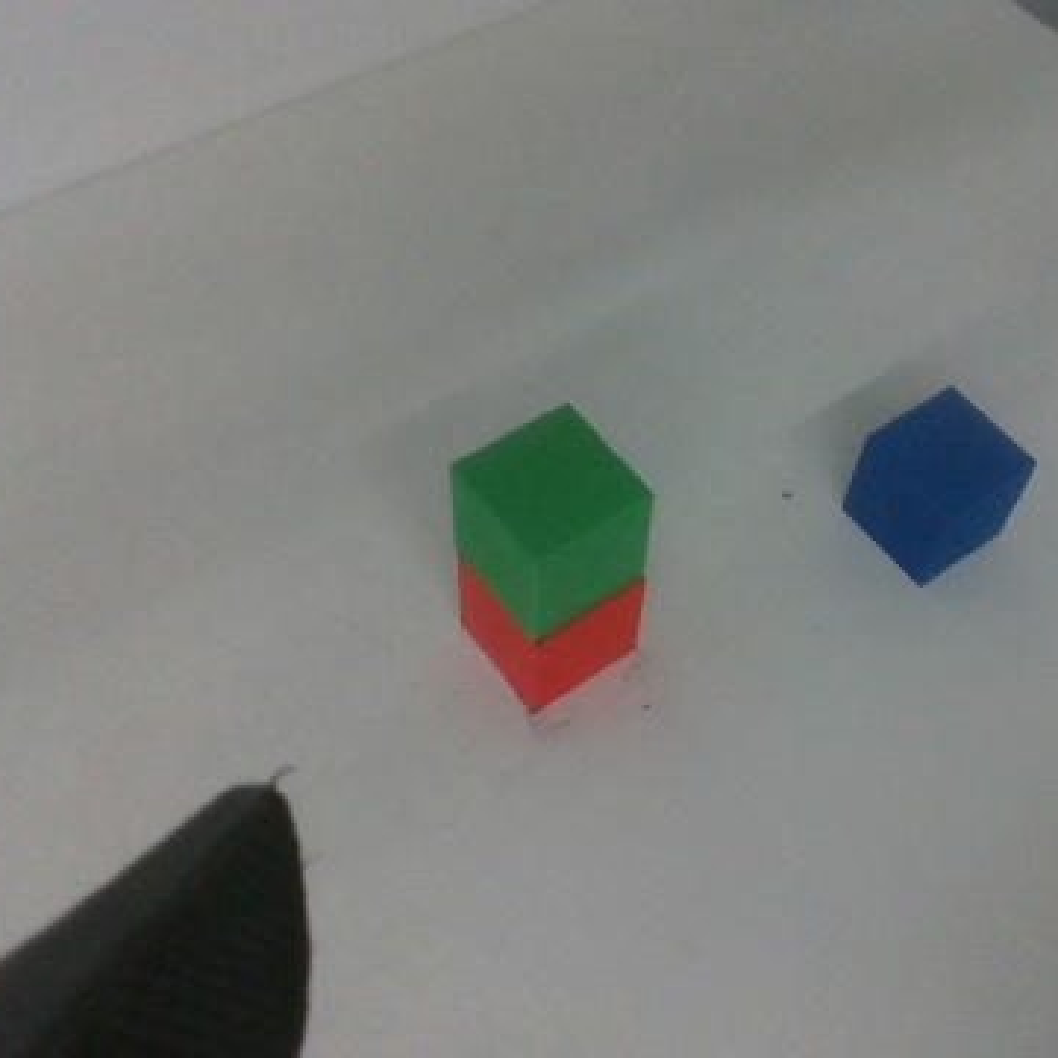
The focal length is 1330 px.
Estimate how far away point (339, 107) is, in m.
0.733
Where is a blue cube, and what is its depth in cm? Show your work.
Location: (941, 471)
Edge pixels: (876, 541), (992, 425)
Apparent size = √((992 − 876)² + (541 − 425)²) = 164 px
Physical size ≈ 6.8 cm
Depth = focal length × physical size / apparent size = 1330 × 6.8 / 164 = 55.1 cm
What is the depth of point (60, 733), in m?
0.487
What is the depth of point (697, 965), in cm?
46.2
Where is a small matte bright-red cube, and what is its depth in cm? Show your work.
Location: (542, 665)
Edge pixels: (472, 632), (630, 650)
Apparent size = √((630 − 472)² + (650 − 632)²) = 159 px
Physical size ≈ 6.2 cm
Depth = focal length × physical size / apparent size = 1330 × 6.2 / 159 = 51.9 cm
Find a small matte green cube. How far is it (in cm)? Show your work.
Location: (551, 495)
Edge pixels: (503, 439), (603, 599)
Apparent size = √((603 − 503)² + (599 − 439)²) = 189 px
Physical size ≈ 6.7 cm
Depth = focal length × physical size / apparent size = 1330 × 6.7 / 189 = 47.1 cm
